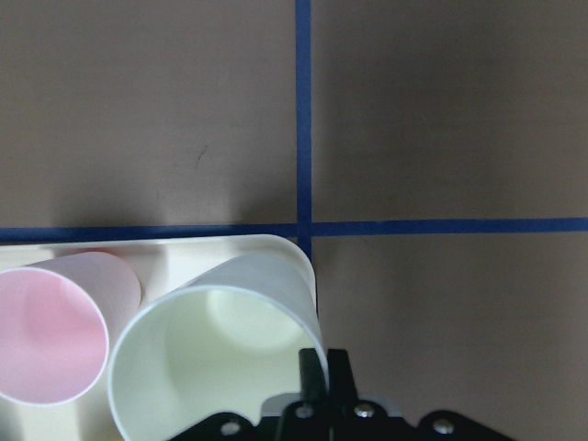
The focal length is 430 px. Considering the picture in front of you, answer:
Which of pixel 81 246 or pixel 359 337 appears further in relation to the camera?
pixel 359 337

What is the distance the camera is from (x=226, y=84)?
10.99 inches

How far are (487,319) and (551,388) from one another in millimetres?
77

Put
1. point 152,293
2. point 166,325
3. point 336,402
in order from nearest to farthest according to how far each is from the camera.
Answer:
1. point 336,402
2. point 166,325
3. point 152,293

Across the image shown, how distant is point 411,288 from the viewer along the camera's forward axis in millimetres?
305

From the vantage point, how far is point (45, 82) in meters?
0.276

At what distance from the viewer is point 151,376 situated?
18.5 cm

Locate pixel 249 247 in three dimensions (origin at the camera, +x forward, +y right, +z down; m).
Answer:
(0.294, -0.032, 0.017)

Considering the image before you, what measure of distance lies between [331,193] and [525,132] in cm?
13.8

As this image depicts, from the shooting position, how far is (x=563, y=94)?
0.286 m

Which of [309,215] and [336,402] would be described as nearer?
[336,402]

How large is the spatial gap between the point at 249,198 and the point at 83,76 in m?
0.133

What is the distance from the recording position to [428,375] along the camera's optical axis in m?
0.316

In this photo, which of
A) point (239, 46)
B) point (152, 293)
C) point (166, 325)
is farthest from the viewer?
point (152, 293)

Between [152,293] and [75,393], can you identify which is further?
[152,293]

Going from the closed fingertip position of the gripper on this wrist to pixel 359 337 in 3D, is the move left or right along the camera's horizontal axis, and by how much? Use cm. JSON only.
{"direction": "right", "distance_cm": 3.4}

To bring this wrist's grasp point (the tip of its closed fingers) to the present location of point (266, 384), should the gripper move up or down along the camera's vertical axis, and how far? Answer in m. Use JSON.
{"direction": "down", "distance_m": 0.023}

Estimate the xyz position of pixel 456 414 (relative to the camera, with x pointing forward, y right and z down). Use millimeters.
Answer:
(108, 41, 49)

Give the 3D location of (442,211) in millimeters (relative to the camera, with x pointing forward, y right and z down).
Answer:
(297, 102, -7)

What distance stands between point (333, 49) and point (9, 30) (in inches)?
8.17

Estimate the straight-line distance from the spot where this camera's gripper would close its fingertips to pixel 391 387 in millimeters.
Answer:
179

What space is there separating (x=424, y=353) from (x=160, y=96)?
0.846 ft

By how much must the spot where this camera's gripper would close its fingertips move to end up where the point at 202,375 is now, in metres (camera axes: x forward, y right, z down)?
(0.048, -0.058, 0.017)

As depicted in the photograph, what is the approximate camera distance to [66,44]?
0.894 ft

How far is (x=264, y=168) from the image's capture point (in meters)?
0.289

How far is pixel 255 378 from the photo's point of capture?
0.216 meters

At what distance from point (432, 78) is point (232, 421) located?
0.252 m
